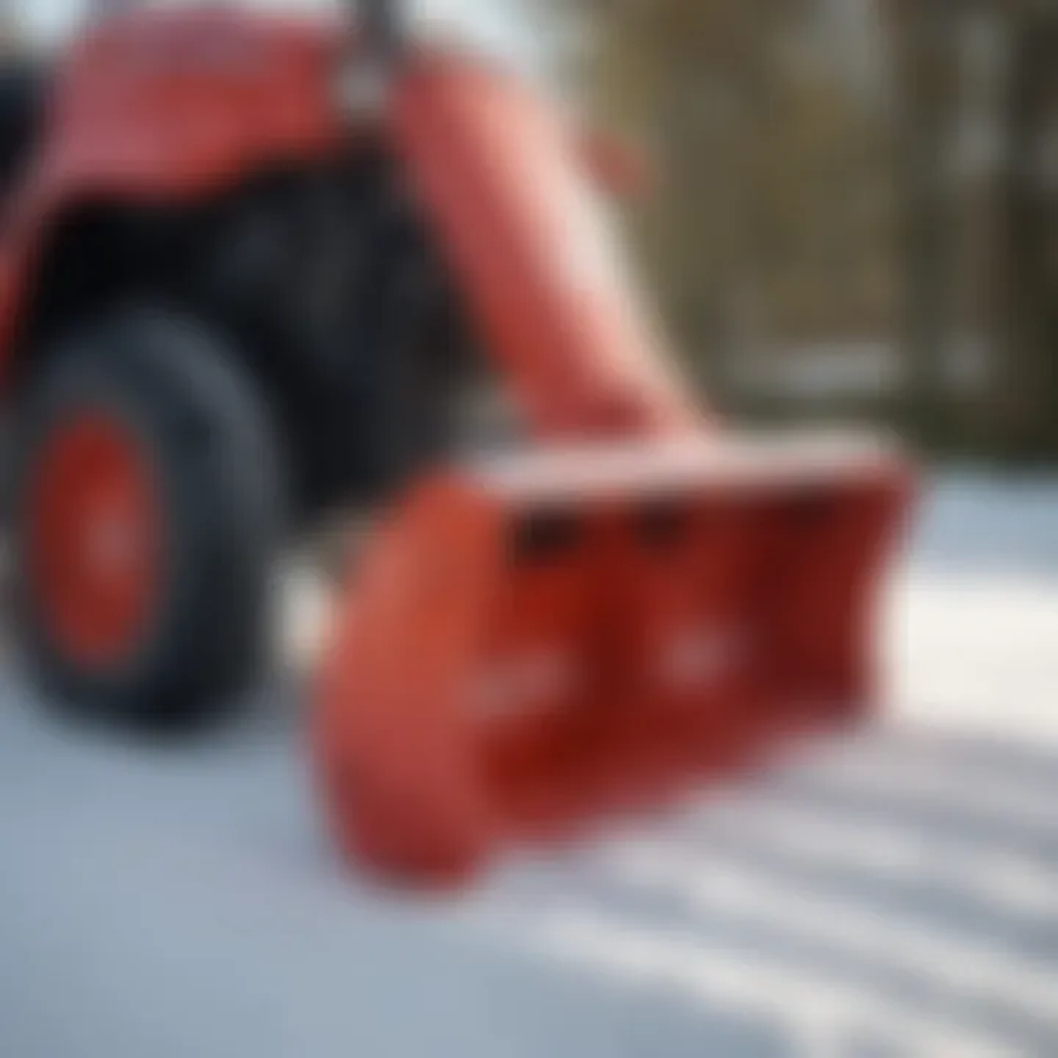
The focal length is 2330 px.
[request] From this vantage point, how far off is the surface at (413, 673) (m)?
[reply] Approximately 2.65 m
[request] depth of the black rubber tire at (197, 517)
In m, please.
[reply] Approximately 3.03 m
[request] depth from camera for the orange wheel rim
In m, please.
[reply] Approximately 3.24 m
[request] camera to the surface at (88, 628) distance pls
In m, please.
[reply] Approximately 3.24 m
